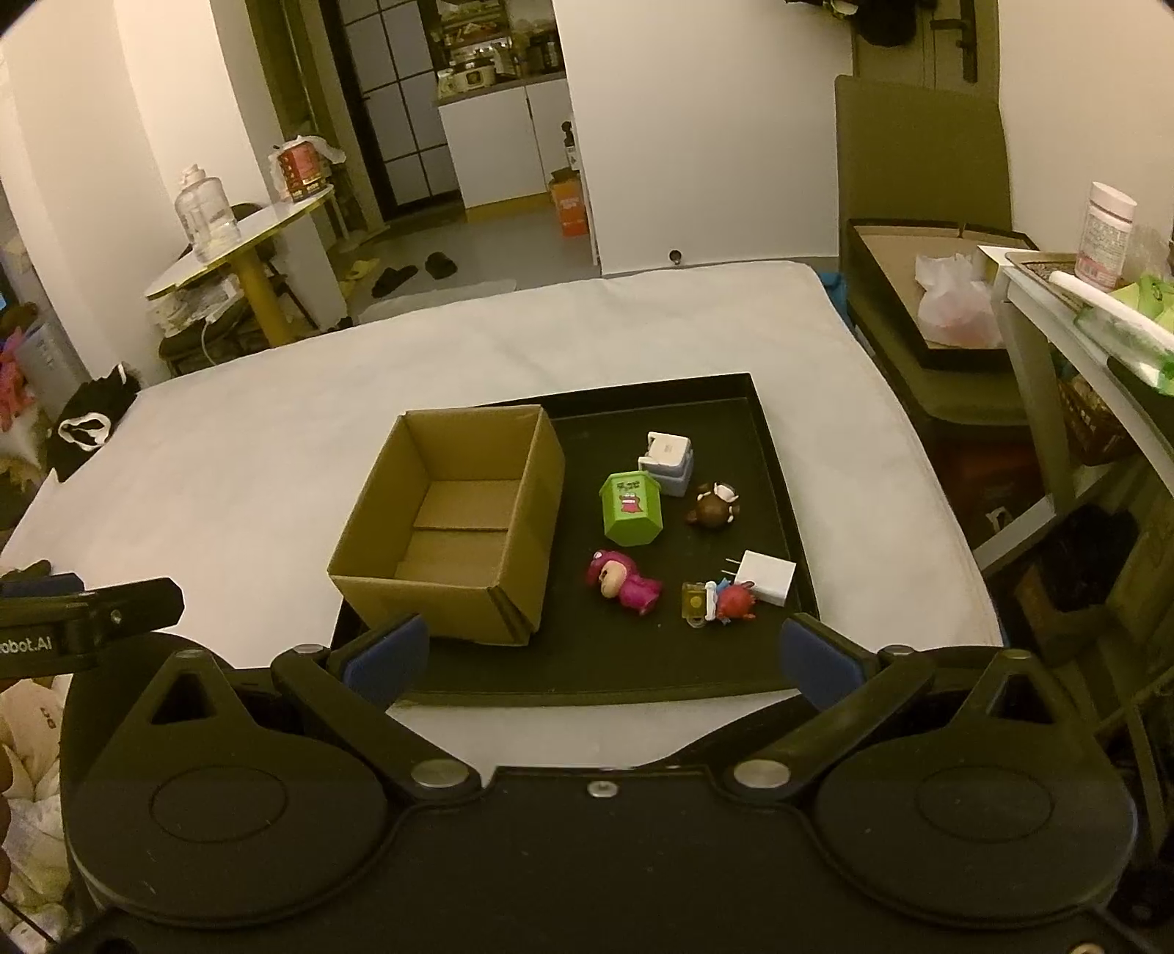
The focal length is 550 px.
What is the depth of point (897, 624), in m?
0.379
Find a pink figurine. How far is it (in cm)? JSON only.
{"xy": [617, 574], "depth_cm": 42.6}
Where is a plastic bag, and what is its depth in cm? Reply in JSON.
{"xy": [955, 312], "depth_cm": 57.9}
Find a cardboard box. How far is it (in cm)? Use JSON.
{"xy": [450, 528], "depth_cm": 50.7}
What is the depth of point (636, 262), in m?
1.742
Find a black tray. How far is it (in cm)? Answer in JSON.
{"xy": [593, 654], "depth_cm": 41.3}
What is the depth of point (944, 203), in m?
0.741
